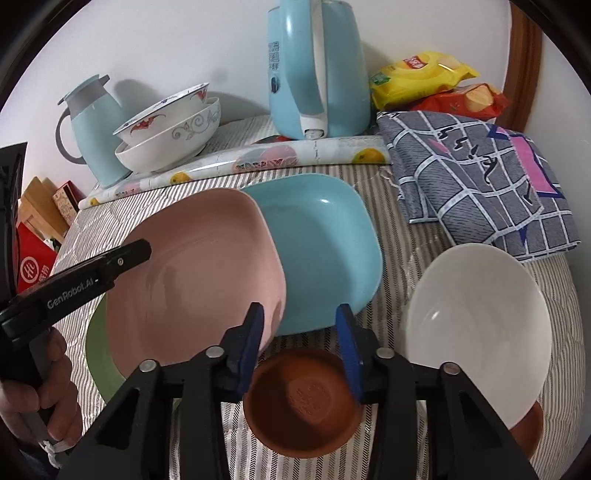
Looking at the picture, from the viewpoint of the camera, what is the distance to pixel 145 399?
0.156ft

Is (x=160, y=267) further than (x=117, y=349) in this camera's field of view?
Yes

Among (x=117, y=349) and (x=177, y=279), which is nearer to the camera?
(x=117, y=349)

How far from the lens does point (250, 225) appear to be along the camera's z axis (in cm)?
15.8

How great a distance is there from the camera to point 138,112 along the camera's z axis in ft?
1.094

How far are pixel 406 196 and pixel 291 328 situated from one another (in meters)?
0.157

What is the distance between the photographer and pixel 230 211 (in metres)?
0.166

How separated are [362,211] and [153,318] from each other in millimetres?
191

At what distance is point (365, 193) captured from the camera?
228 mm

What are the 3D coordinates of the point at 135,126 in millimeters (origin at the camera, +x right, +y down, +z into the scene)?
(-223, -169, 211)

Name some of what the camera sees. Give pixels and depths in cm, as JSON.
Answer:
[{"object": "white bowl", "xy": [477, 332], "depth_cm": 13.7}, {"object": "teal plate", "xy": [325, 251], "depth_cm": 19.0}]

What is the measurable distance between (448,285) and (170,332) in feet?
0.651

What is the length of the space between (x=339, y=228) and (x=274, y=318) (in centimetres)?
10.6

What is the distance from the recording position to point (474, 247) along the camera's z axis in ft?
0.381

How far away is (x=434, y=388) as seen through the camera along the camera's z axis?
0.198 feet

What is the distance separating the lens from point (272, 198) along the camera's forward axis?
216 mm

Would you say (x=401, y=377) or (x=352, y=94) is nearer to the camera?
(x=401, y=377)

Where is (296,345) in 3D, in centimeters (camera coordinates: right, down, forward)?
(-0.3, 6.8, 15.7)
